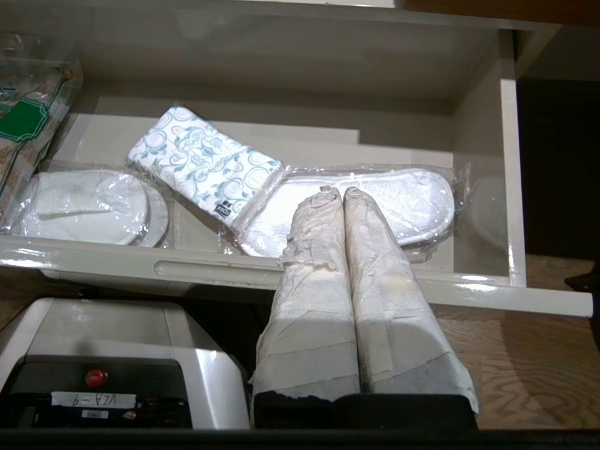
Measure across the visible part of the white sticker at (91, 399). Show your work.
Real size ≈ 12.7 cm
Opposite edges: (51, 398), (135, 401)
Size in the image = √((135 - 51)² + (401 - 398)²) = 84 px
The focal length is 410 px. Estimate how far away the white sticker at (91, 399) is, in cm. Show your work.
Distance = focal length × real size / size in the image = 410 × 12.7 / 84 = 62.0 cm
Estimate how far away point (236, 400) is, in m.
0.609
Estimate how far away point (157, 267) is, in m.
0.309
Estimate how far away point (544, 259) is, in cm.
90.5
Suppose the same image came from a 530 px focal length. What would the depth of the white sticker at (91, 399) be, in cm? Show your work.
Distance = focal length × real size / size in the image = 530 × 12.7 / 84 = 80.1 cm
